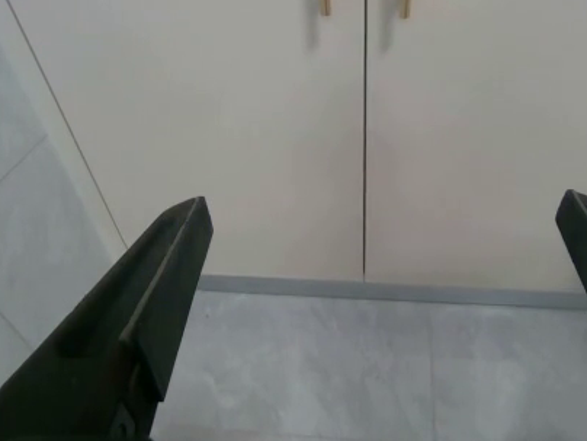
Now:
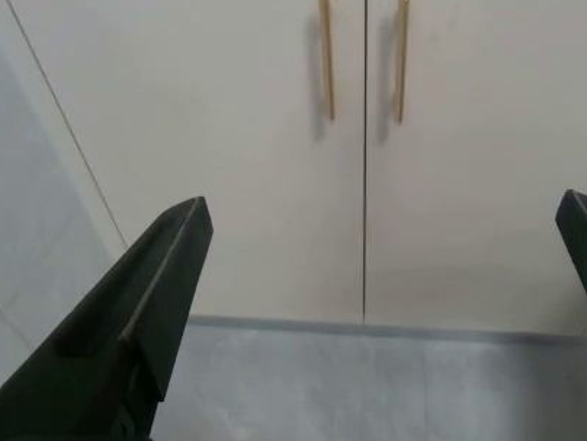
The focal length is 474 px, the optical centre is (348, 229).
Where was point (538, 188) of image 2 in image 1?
[560, 109]
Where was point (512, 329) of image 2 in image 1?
[526, 287]
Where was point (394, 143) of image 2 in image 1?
[397, 52]
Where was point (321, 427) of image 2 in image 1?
[317, 394]
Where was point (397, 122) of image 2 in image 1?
[400, 20]
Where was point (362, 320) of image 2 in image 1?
[362, 278]
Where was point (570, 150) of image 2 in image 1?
out of view
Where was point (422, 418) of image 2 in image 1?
[427, 385]
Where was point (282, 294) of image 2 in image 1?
[273, 246]
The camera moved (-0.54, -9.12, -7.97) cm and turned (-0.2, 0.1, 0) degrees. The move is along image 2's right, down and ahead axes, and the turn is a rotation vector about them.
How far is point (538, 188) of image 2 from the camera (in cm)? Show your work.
Same point in image 1: (560, 109)
Lens distortion: small
Without the rotation = (560, 109) rotated by (0.2, -0.1, 0) degrees = (559, 107)
Parallax in y = 107 - 188 = -81 px
Pixels from centre = 107 - 229 = -122 px
Depth = (focal length * move down - pixels from centre * move ahead) / parallax = (474 * (-9.12) - (-122) * (-7.97)) / (-81) = (-4322.88 - 972.34) / (-81) = -5295.22 / (-81) = 65.4 cm
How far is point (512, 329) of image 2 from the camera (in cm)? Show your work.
Same point in image 1: (526, 287)
Lens distortion: small
Without the rotation = (526, 287) rotated by (0.2, -0.1, 0) degrees = (525, 285)
Parallax in y = 285 - 329 = -44 px
Pixels from centre = 285 - 229 = 56 px
Depth = (focal length * move down - pixels from centre * move ahead) / parallax = (474 * (-9.12) - 56 * (-7.97)) / (-44) = (-4322.88 - (-446.32)) / (-44) = -3876.56 / (-44) = 88.1 cm
